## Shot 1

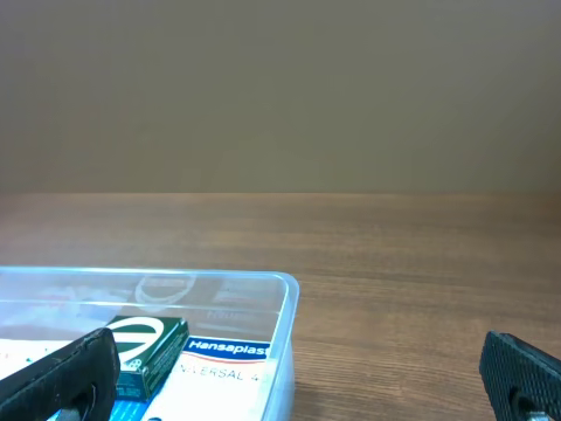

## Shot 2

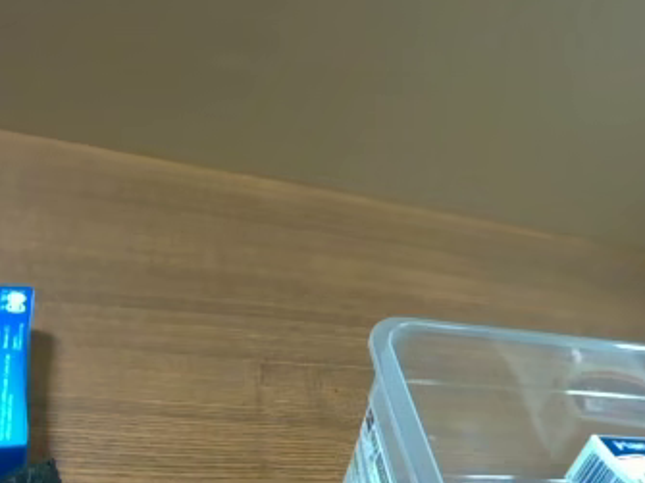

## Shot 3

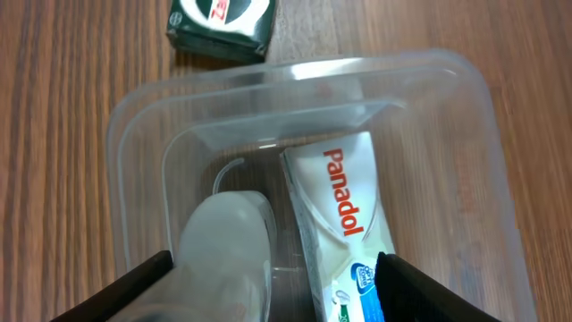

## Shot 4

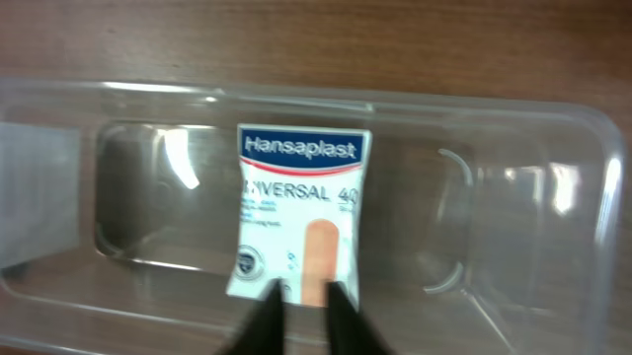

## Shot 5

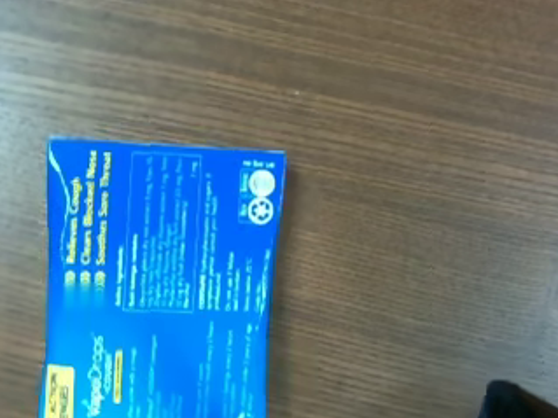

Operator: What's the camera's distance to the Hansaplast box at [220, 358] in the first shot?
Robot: 28.0cm
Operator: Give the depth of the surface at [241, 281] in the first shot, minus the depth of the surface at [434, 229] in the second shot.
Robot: -34.1cm
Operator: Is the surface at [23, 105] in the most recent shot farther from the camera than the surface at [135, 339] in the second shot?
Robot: No
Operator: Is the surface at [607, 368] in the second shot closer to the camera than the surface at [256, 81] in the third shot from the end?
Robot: No
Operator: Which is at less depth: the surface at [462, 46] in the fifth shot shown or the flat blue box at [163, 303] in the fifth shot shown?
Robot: The flat blue box at [163, 303] in the fifth shot shown
